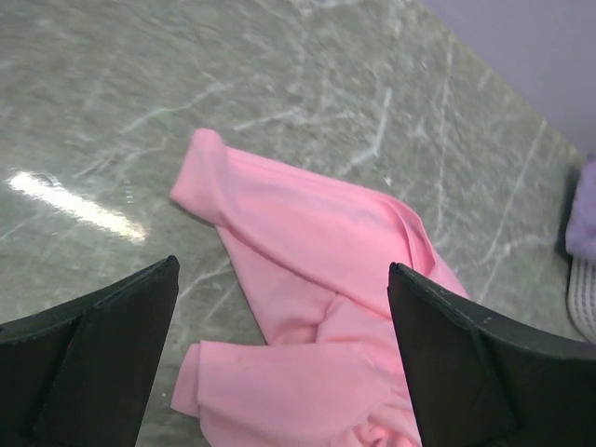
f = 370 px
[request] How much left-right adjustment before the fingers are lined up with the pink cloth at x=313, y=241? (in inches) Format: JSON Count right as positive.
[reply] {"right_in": 0.8}
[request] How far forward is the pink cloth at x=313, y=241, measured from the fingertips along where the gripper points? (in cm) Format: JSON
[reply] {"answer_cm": 15.2}
